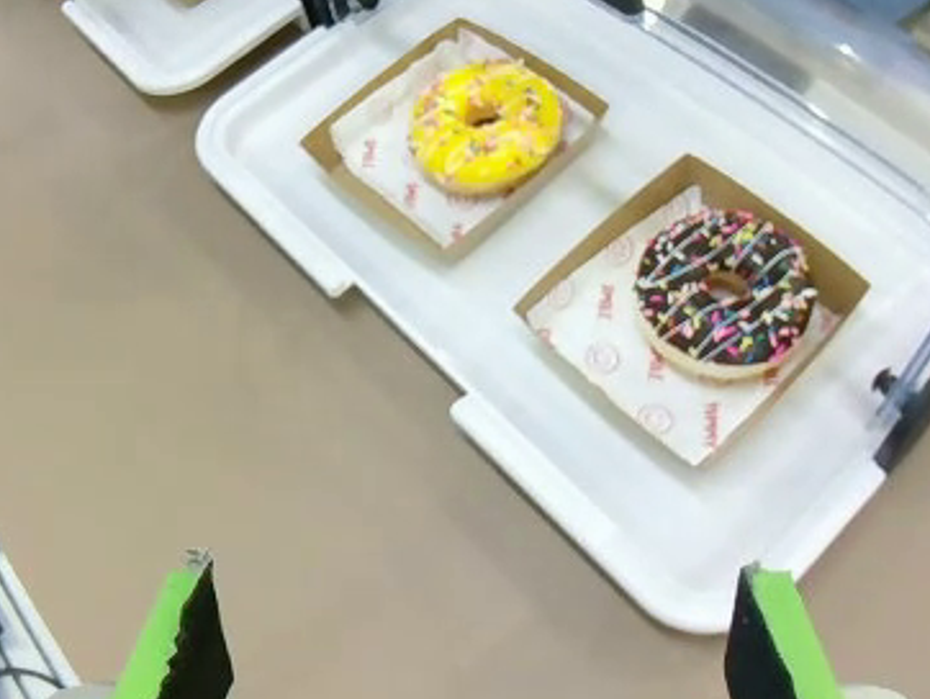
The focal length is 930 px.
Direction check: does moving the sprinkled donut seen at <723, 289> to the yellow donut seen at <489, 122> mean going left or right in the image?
Left.
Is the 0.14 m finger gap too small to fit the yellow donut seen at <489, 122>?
No.
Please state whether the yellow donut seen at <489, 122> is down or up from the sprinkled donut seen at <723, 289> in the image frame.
Up.
